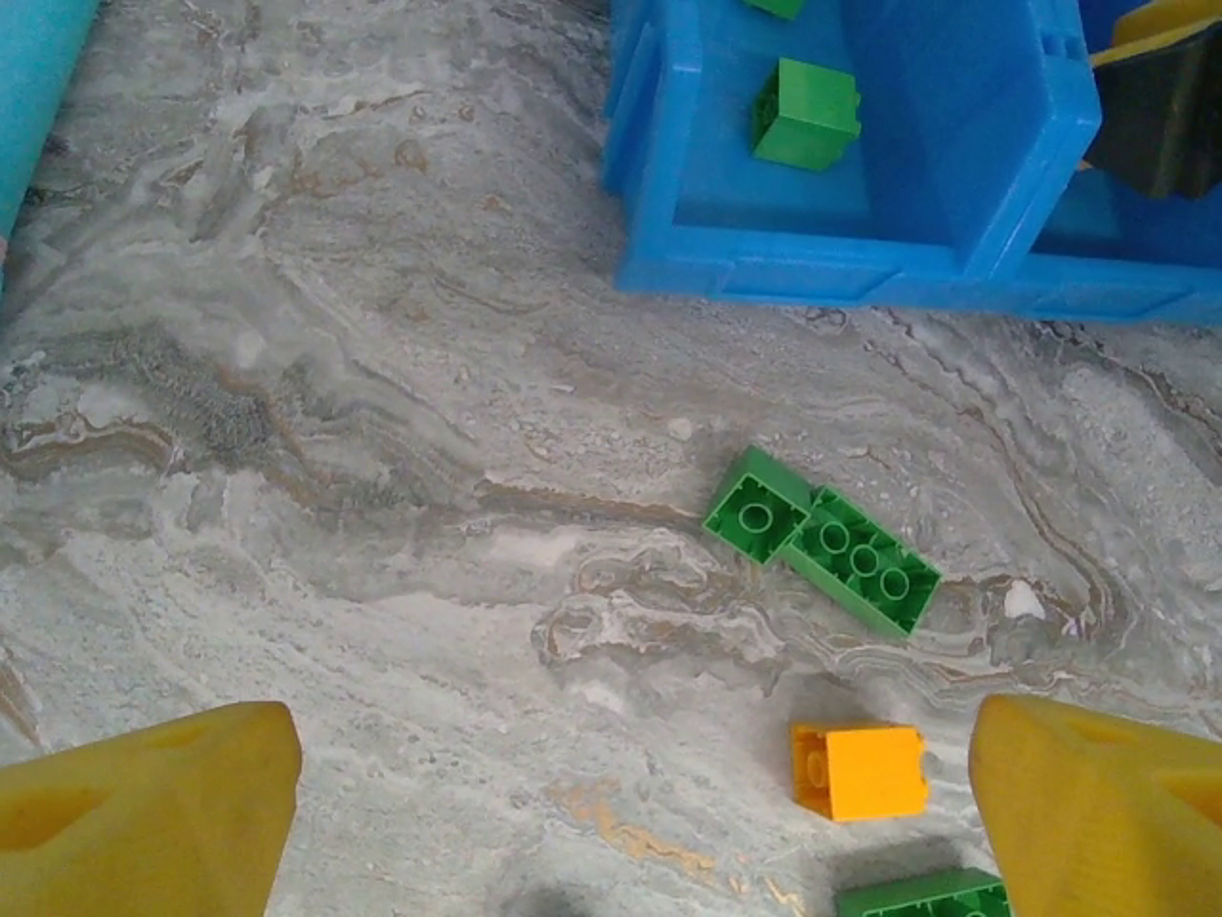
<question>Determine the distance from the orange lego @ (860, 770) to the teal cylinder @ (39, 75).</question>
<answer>39.7 cm or so.</answer>
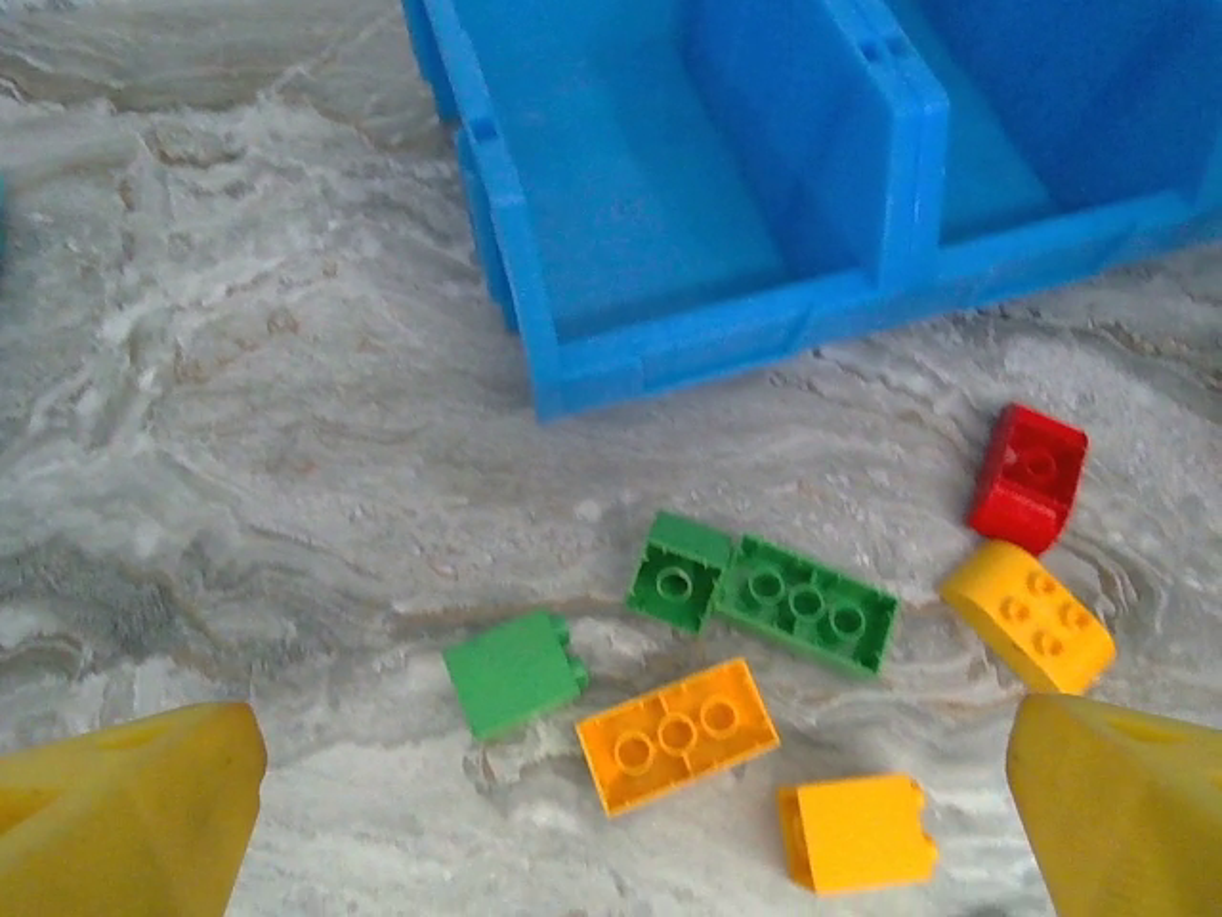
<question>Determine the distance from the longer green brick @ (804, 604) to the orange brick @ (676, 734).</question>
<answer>6.9 cm or so.</answer>
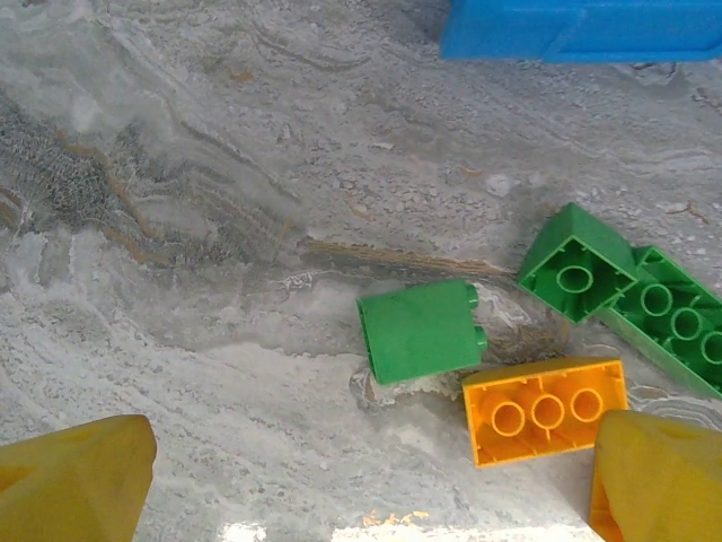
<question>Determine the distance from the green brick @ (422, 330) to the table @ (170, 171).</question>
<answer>12.2 cm or so.</answer>
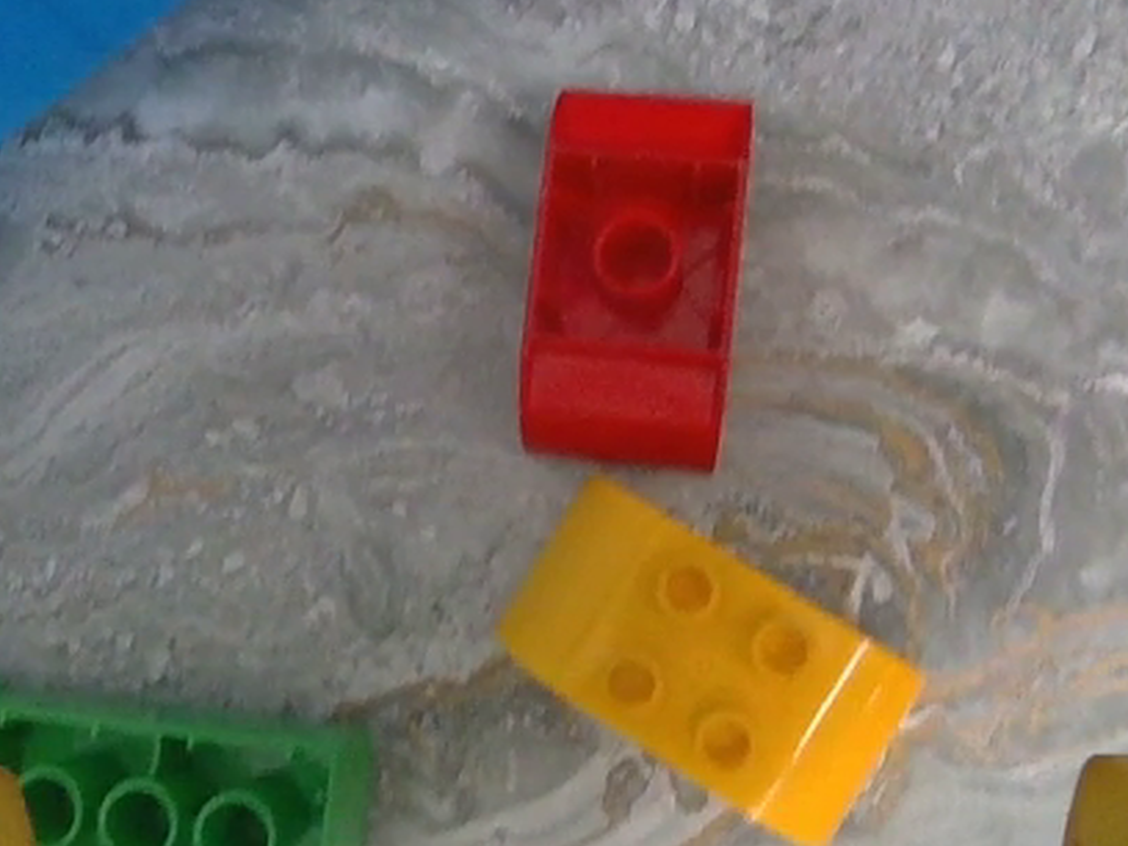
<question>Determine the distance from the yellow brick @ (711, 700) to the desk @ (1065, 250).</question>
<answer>9.6 cm or so.</answer>
